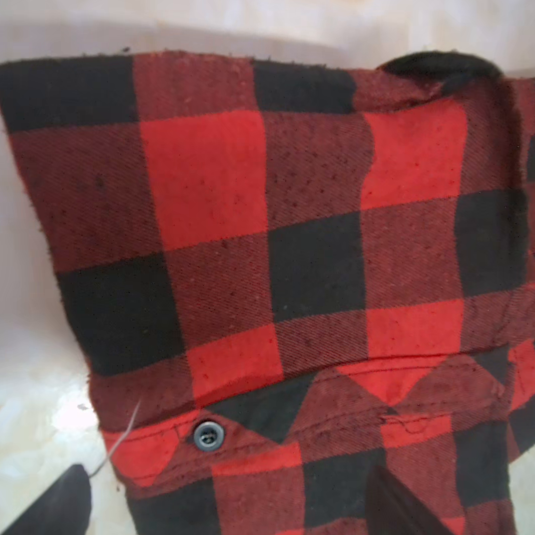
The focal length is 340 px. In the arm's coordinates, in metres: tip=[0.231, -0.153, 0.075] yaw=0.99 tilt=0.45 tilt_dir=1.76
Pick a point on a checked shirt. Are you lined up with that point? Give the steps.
Checked shirt: pixel (275, 228)
Where the gripper would land: (187, 413)
Gap right in the picture ≈ 0.032 m
Gap up in the picture ≈ 0.068 m
Picture right, in the arm's axes = (cos(yaw), sin(yaw)) = (cos(0.99), sin(0.99)) = (0.549, 0.836)
Picture up, in the arm's axes = (-sin(yaw), cos(yaw)) = (-0.836, 0.549)
Move = gap right × picture right + gap up × picture up = 0.032 × (0.549, 0.836) + 0.068 × (-0.836, 0.549) = (-0.039, 0.064) m
Goal = tip + move = (0.231, -0.153) + (-0.039, 0.064) = (0.192, -0.089) m
Length of the move = √((-0.039)² + 0.064²) = 0.075 m
Lined up (within 0.02 m)? 0.075 ≥ 0.02, so no
